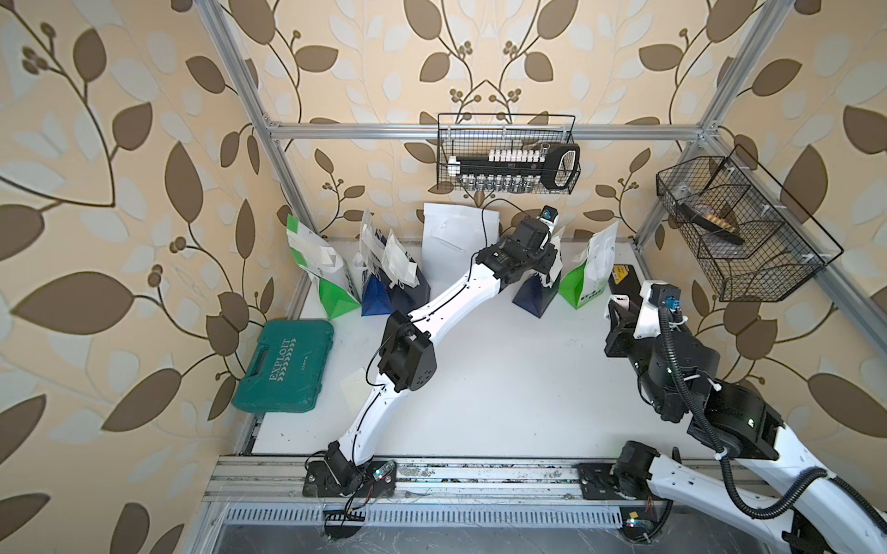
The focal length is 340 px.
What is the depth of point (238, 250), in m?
0.851
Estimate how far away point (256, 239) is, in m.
0.922
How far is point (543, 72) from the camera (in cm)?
83.3
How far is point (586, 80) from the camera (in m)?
0.847
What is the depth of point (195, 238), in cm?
71.5
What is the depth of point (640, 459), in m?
0.652
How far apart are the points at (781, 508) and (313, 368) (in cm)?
88.9
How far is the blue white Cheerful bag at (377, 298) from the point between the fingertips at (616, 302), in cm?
65.5
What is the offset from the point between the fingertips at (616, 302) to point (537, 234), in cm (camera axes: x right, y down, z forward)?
-13.5, -12.9, 4.8
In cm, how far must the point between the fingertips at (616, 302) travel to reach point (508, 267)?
20.6
